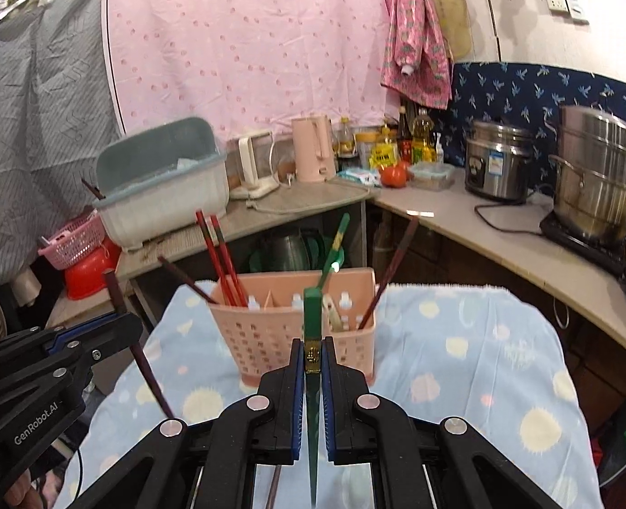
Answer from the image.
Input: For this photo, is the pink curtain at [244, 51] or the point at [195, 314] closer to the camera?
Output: the point at [195, 314]
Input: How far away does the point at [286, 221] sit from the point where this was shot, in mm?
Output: 745 millimetres
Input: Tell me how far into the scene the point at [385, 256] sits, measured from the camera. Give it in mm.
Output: 1078 millimetres
